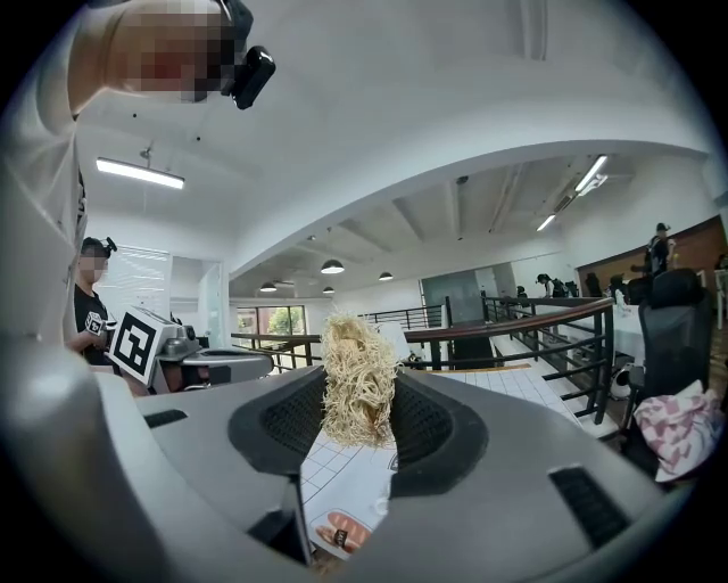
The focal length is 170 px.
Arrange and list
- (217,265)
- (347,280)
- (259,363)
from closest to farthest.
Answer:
(259,363) < (217,265) < (347,280)

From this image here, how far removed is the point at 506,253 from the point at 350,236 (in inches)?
219.15

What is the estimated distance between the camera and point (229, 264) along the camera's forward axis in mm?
2754

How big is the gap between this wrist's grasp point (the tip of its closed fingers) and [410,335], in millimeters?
1214

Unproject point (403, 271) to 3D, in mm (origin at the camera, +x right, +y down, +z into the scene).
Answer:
(1699, -588, 6921)

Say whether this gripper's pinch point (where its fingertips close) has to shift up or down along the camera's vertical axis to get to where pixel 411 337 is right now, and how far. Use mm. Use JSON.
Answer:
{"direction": "down", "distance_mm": 325}

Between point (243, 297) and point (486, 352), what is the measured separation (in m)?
8.095

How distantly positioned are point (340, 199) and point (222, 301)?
276.2 cm

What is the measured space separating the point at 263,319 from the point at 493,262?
907.5cm

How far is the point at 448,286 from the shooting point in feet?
21.205

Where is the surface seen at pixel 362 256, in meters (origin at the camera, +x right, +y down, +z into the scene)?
(0.021, -1.184, 6.916)

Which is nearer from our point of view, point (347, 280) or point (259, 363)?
point (259, 363)

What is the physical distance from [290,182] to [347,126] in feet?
3.391

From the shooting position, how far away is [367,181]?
1.395 meters

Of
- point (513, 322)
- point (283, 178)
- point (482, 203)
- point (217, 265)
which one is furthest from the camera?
point (482, 203)

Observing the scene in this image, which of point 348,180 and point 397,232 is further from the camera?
point 397,232

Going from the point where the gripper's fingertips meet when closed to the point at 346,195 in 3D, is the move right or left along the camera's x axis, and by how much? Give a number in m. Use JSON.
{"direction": "left", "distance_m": 0.138}

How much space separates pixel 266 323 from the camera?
6.476 m

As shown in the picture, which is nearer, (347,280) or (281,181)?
(281,181)

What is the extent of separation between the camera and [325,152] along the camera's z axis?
1.753m

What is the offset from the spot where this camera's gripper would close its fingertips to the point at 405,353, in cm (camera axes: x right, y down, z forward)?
(22.1, 27.8, 69.0)

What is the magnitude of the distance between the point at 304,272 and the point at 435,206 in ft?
17.431

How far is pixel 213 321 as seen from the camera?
2.717 m

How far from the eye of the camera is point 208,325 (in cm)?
285.0

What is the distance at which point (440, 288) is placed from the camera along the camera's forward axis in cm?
660.1

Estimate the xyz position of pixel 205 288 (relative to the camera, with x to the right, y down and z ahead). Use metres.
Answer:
(-3.398, 0.061, 2.981)

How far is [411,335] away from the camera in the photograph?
1.214 metres
